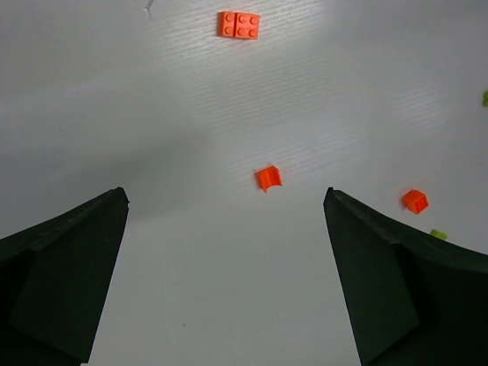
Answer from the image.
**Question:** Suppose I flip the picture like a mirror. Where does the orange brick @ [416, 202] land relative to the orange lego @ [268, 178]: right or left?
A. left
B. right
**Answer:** A. left

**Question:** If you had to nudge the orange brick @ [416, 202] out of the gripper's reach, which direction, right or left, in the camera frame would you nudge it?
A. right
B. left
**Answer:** A. right

